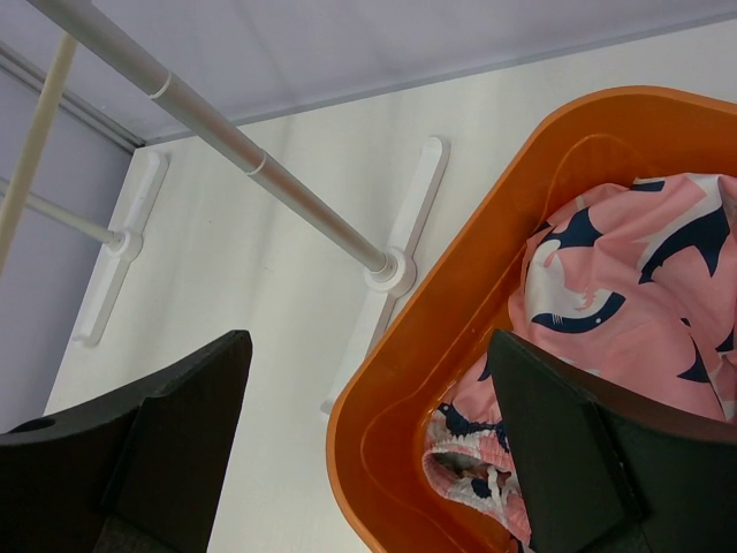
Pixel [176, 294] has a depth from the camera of 70 centimeters.
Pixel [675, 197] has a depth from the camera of 31 centimeters.
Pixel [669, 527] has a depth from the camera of 6 centimeters.
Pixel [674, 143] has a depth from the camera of 35 centimeters.
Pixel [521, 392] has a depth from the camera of 12 centimeters.
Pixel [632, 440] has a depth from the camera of 7 centimeters.
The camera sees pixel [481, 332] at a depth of 45 centimeters.
